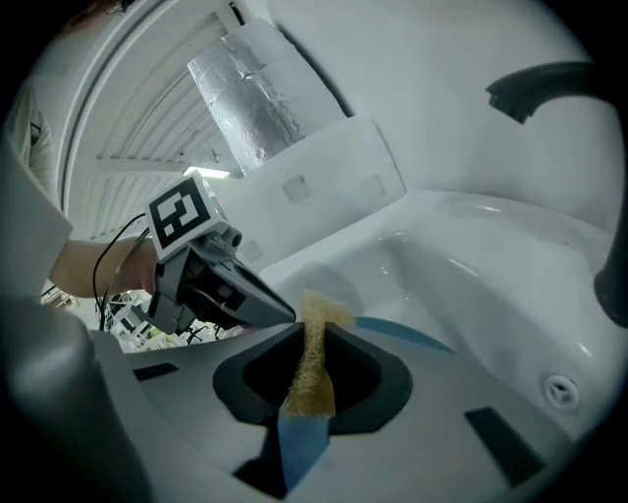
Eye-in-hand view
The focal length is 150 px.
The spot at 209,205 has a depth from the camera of 0.111 m.
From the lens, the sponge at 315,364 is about 0.093 m away.
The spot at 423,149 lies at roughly 0.208 m from the camera.
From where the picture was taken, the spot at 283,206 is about 0.356 m away.
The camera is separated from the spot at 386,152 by 0.309 m.
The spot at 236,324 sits 0.133 m from the camera.
